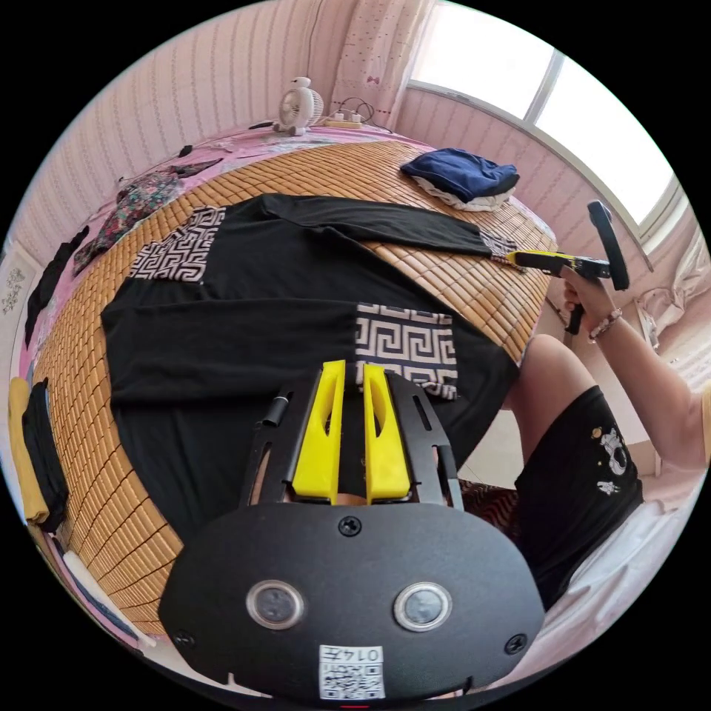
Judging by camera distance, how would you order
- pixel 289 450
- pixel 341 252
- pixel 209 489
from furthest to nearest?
1. pixel 341 252
2. pixel 209 489
3. pixel 289 450

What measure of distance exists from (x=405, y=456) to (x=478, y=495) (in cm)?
45.9

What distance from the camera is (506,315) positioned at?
30.1 centimetres

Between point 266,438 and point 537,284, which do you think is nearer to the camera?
point 266,438

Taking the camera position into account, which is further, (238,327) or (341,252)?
(341,252)

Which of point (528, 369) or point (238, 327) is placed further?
point (528, 369)

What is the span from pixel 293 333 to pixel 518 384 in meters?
0.387

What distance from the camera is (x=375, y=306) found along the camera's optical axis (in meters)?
0.252

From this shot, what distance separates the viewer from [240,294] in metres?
0.246

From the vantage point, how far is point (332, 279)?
270 mm

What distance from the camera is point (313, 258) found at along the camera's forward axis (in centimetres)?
28.0

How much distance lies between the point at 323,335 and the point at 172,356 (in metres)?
0.196

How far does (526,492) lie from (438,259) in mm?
422

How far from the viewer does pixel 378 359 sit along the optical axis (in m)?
0.230

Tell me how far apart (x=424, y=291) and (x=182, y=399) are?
1.093ft

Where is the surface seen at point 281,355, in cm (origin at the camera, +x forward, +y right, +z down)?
(22.1, -8.7, -0.6)

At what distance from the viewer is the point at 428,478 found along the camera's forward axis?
0.205 ft

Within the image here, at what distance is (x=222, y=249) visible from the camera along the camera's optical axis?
26.7 cm

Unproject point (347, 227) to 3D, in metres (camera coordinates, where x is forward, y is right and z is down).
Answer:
(0.293, -0.020, -0.214)

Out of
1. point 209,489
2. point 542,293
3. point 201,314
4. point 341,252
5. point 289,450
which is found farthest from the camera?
point 542,293

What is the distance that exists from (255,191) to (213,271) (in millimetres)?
273

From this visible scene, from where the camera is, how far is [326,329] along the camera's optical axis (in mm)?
238

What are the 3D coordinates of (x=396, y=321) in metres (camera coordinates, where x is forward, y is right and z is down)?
(0.251, 0.045, -0.049)
